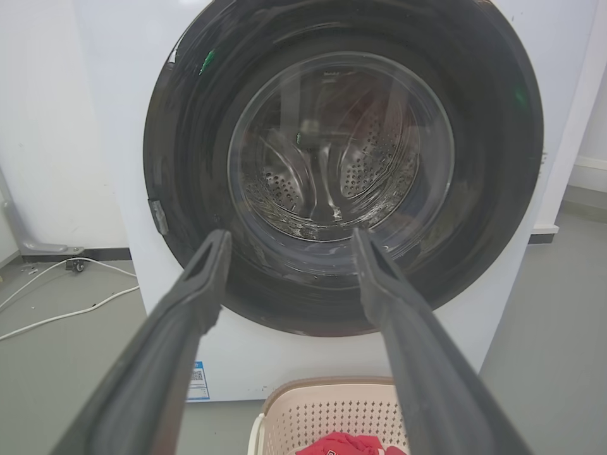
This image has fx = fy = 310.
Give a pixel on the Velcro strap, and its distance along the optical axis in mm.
I'd need a view that shows the Velcro strap, and this one doesn't.
Depth reading at the washing machine at (110, 126)? Use a full sentence.
Measured from the camera, the washing machine at (110, 126) is 371 millimeters away.
